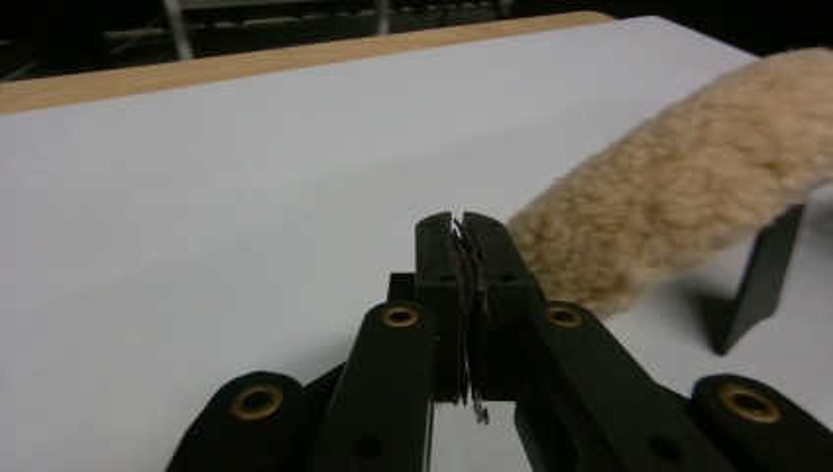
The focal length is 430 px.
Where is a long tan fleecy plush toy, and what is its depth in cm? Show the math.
Location: (678, 191)
Edge pixels: (657, 118), (730, 244)
Apparent size = √((730 − 657)² + (244 − 118)²) = 146 px
Actual size ≈ 2.7 cm
Depth = focal length × actual size ÷ apparent size = 430 × 2.7 ÷ 146 = 8.0 cm
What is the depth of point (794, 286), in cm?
22.5
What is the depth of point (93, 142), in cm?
24.9
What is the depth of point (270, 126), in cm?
28.0
